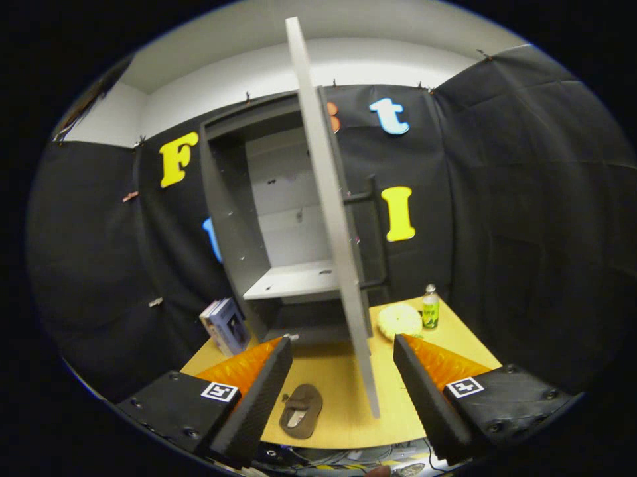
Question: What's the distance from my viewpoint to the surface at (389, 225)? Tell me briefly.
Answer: Roughly 39.2 inches from the viewpoint.

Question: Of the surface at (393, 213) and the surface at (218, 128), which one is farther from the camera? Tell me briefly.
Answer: The surface at (393, 213) is deeper.

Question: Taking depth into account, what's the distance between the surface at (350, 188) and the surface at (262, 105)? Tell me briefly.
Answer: Around 23.2 inches, point to point.

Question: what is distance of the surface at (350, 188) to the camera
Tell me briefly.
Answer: 38.1 inches or so.

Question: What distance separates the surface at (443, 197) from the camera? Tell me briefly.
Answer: It's 38.0 inches away.

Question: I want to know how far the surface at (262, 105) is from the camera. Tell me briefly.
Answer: Depth: 20.0 inches.

